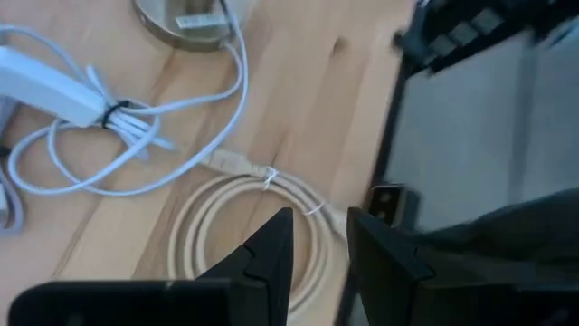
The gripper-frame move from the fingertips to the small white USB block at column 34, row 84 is 161 millimetres to the left, 42 millimetres up and 79 millimetres forward.
